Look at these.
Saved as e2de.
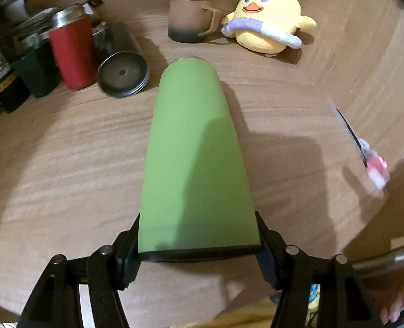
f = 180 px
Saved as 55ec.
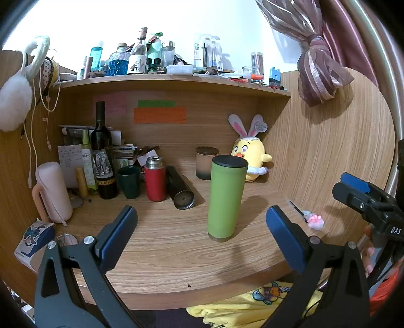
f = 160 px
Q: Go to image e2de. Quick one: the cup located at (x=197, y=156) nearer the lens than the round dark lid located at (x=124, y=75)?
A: yes
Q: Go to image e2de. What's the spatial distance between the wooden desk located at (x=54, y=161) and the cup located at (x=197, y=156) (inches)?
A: 6.3 inches
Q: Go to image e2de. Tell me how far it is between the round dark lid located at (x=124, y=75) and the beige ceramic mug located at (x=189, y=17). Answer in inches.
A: 7.9 inches
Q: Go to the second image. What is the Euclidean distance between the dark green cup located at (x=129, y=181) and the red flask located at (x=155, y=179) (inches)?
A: 3.1 inches
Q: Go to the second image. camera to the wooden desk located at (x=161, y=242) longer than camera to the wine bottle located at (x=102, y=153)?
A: no
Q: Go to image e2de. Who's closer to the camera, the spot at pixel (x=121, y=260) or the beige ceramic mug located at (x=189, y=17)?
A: the spot at pixel (x=121, y=260)
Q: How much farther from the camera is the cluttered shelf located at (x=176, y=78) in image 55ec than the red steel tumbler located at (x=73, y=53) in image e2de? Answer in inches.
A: 7.5 inches
